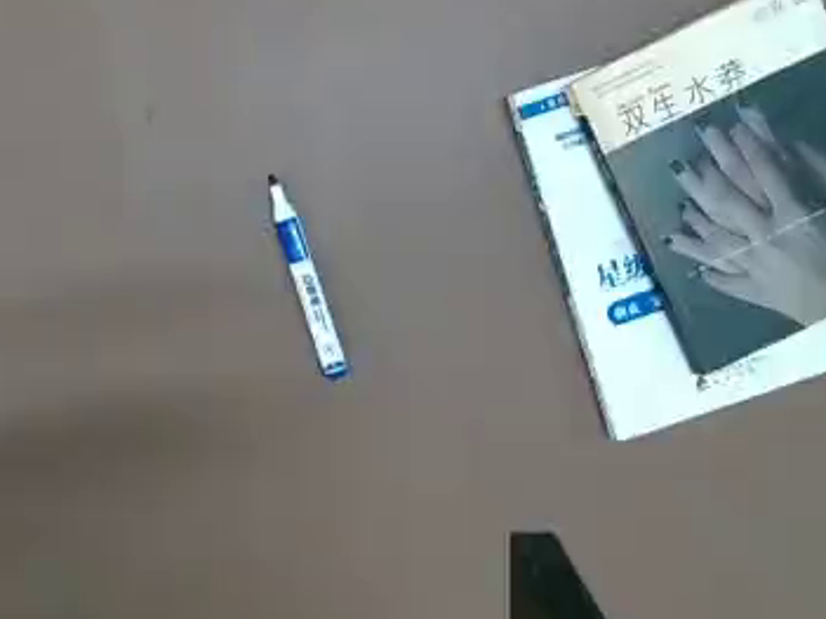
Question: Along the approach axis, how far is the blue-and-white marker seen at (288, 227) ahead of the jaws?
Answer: 429 mm

